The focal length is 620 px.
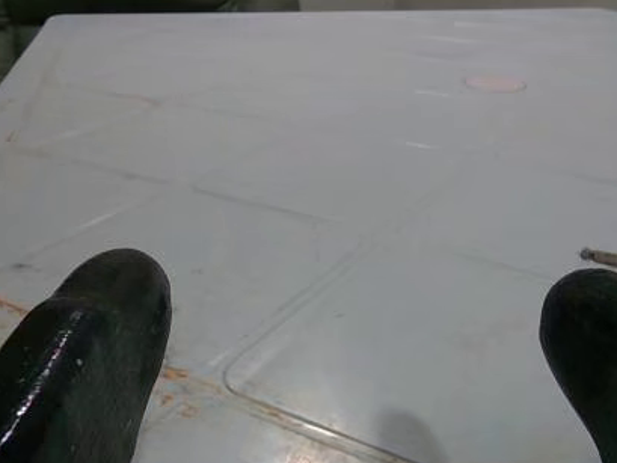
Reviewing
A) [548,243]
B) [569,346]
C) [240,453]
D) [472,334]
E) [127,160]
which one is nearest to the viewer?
[569,346]

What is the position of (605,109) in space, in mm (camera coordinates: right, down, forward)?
(219, -90, 448)

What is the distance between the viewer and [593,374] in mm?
87

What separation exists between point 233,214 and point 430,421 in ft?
0.490

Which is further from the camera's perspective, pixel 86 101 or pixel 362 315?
pixel 86 101

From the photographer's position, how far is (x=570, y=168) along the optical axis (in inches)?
13.69

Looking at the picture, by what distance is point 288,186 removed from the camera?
1.063 feet

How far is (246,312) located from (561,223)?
15.9cm

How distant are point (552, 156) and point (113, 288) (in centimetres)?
33.2

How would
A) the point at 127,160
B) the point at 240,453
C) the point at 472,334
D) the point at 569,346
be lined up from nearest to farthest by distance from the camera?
the point at 569,346, the point at 240,453, the point at 472,334, the point at 127,160

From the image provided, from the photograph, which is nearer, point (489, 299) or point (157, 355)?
point (157, 355)

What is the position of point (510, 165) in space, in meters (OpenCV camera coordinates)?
(0.116, -0.038, 0.352)

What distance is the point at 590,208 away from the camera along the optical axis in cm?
30.2

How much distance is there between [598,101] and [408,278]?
1.021ft

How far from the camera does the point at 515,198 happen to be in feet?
1.025

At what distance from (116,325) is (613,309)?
0.067 m

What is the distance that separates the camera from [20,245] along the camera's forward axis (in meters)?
0.268

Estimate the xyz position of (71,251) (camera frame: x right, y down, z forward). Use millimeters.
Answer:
(-102, 9, 264)

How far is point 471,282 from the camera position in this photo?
0.244 metres

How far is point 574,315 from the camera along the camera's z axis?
9.3 centimetres

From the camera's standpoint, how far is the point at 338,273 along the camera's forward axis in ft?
0.817

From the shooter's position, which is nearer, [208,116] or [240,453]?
[240,453]

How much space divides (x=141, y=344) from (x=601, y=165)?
0.333m
